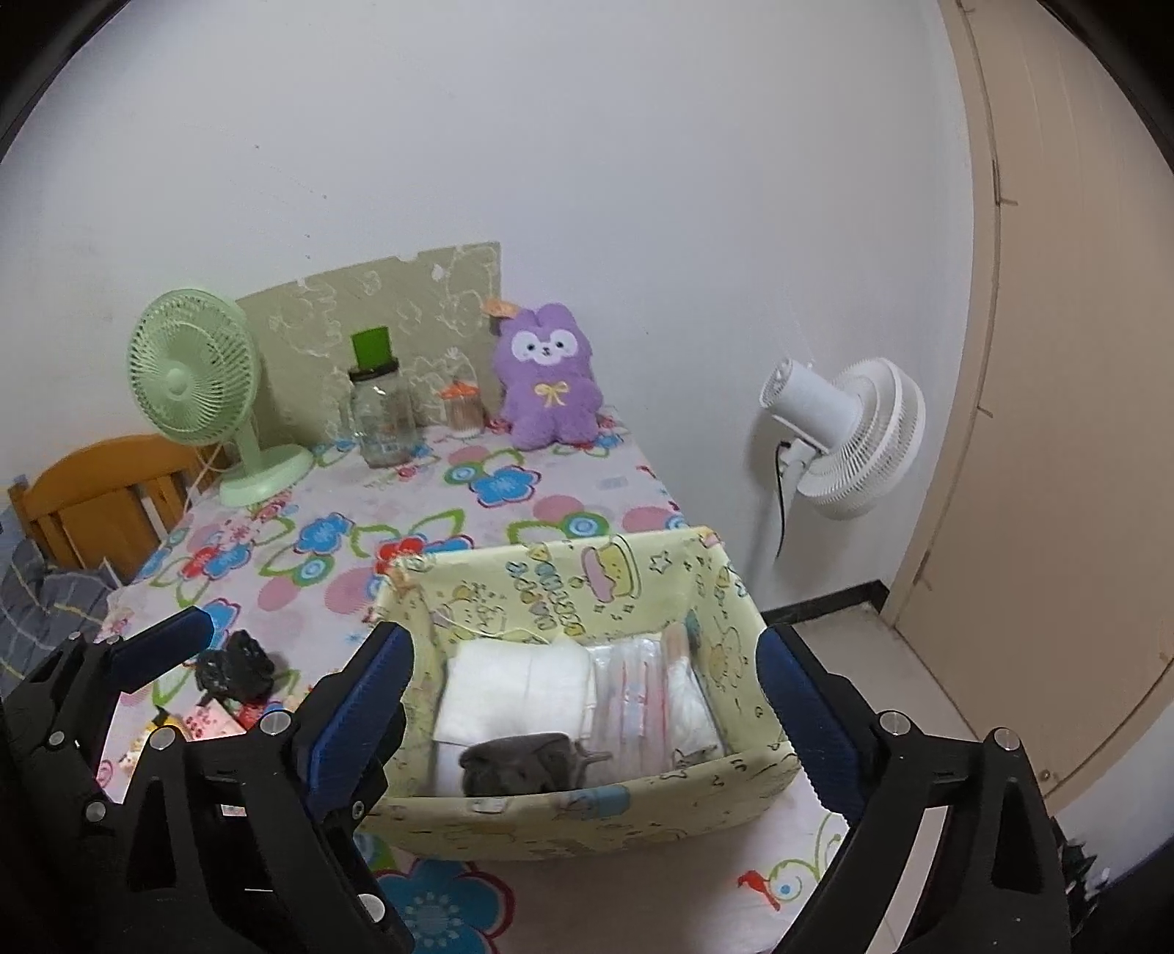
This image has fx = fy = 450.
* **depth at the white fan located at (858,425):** 0.614 m
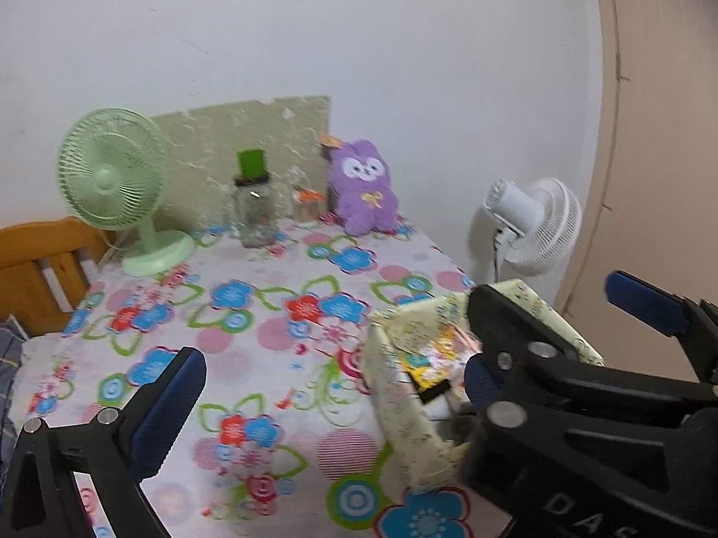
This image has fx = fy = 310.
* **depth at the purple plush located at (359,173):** 0.639 m
